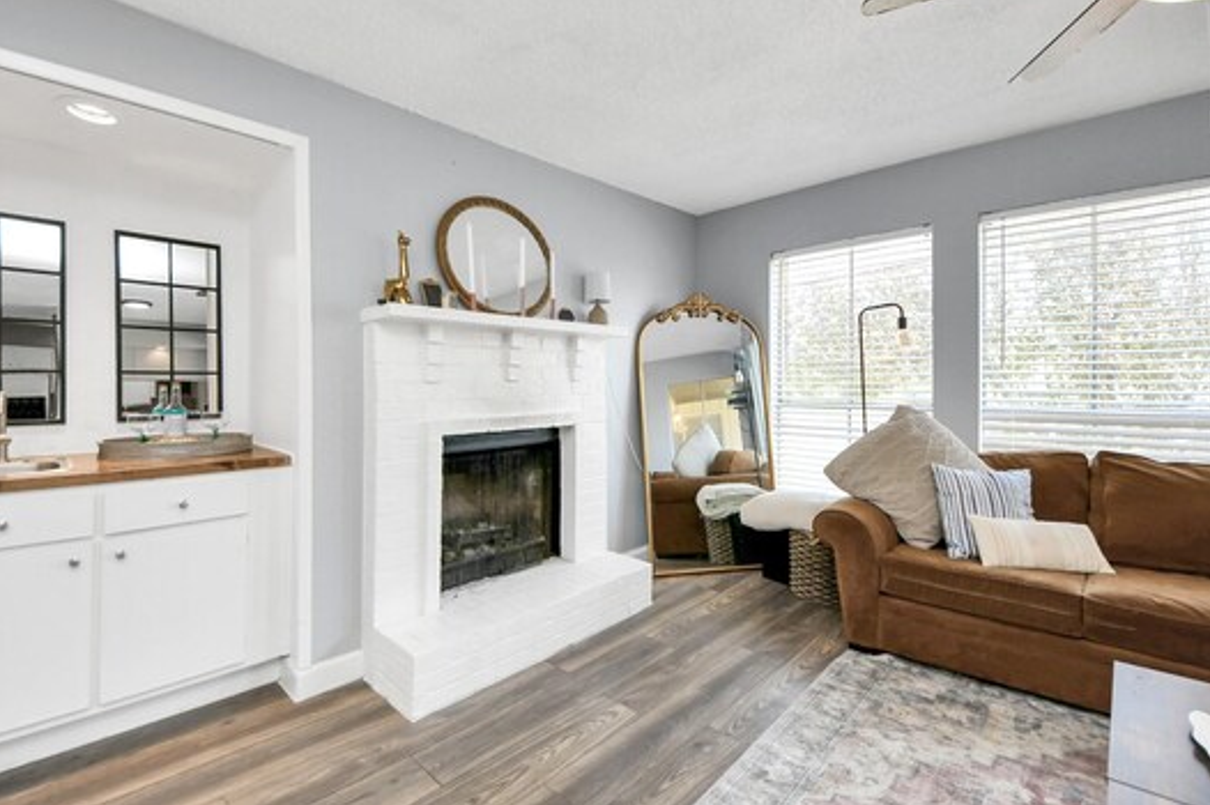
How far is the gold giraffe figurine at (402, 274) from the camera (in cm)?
249.4
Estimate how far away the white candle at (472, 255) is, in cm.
291.0
